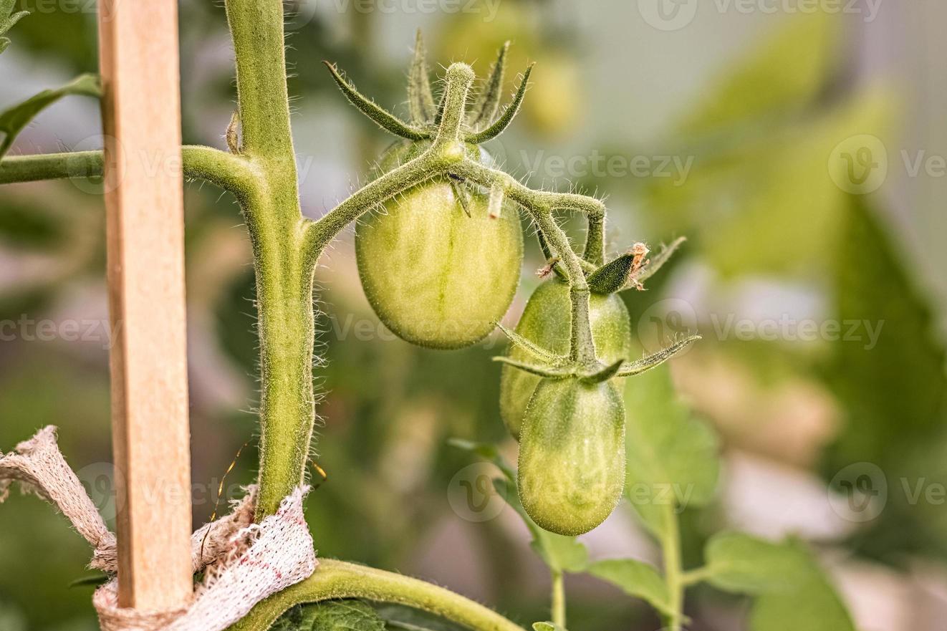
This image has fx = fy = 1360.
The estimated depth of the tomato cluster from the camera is 0.312 m.
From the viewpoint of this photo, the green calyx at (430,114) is 0.324 m away.
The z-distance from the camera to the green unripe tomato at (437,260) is 0.308 m.
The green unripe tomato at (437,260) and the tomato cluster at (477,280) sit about 0.011 m from each other.
